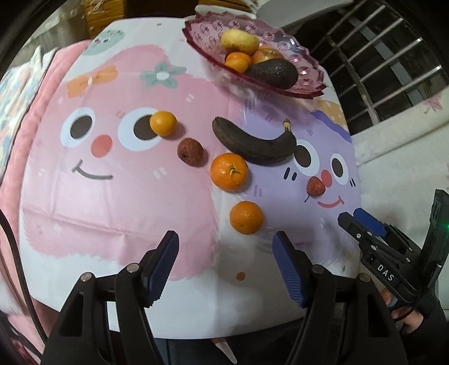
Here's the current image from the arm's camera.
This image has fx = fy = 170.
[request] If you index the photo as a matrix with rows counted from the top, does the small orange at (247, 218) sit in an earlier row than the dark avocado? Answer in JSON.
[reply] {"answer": "no"}
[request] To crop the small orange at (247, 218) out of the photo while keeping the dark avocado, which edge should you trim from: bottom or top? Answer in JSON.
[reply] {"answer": "bottom"}
